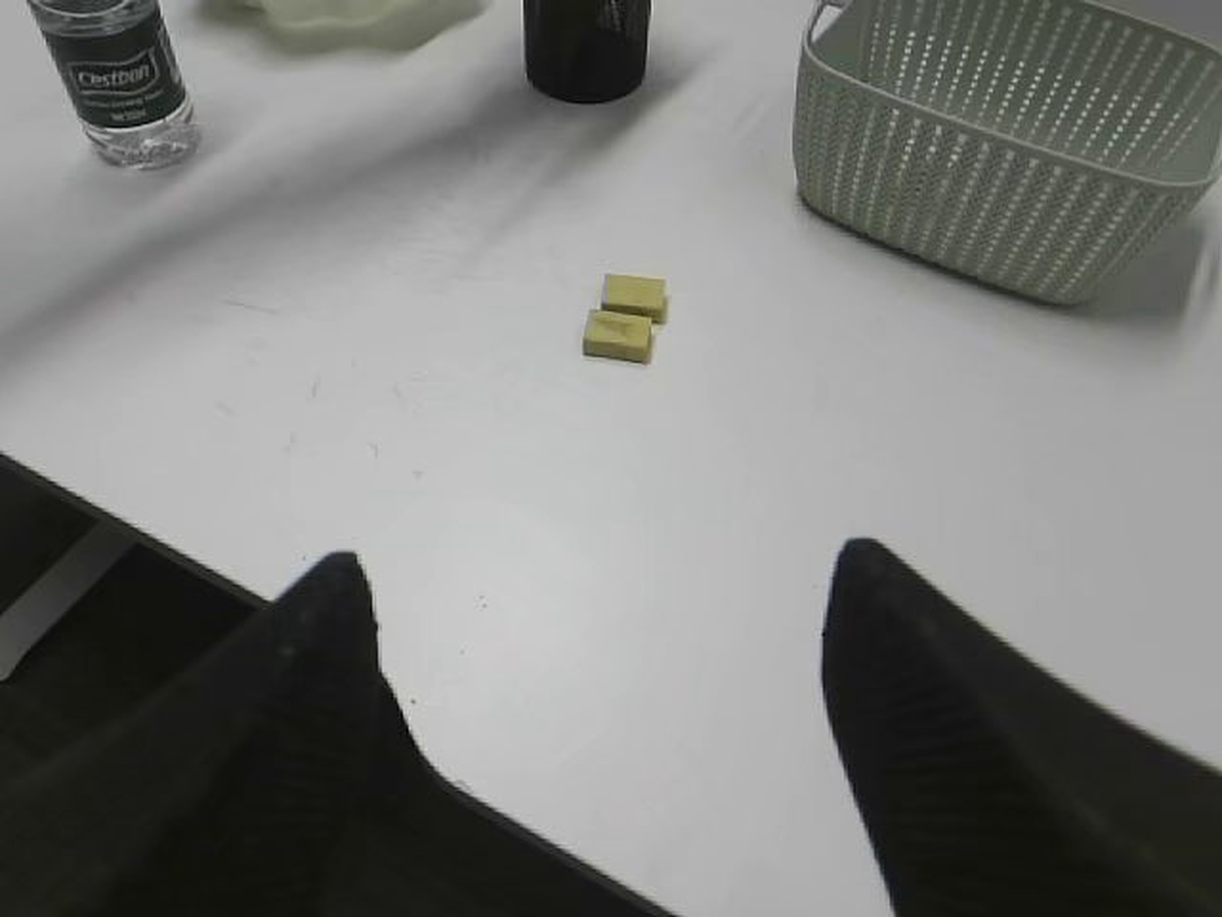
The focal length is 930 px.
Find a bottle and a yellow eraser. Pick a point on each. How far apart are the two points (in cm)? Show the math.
Bottle: at (111, 52), depth: about 47.2 cm
Yellow eraser: at (613, 335), depth: about 44.3 cm
Gap across the image: about 28.9 cm
Depth gap = 47.2 - 44.3 = 2.9 cm
Straight-line distance = sqrt(gap across the image^2 + depth gap^2) = sqrt(28.9^2 + 2.9^2) = 29.0 cm
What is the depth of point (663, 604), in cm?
37.0
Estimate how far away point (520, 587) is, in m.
0.373
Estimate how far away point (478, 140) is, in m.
0.550
